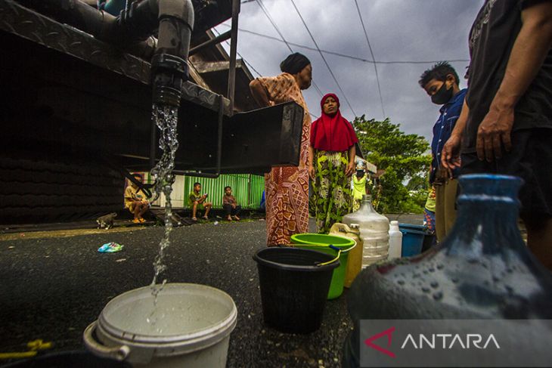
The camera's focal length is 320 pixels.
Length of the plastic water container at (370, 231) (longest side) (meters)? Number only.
0.46

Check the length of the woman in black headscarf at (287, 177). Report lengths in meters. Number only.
1.23

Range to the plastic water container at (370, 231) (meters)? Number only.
2.20

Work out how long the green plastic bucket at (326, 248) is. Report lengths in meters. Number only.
0.36

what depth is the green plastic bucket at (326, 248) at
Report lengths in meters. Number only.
1.64

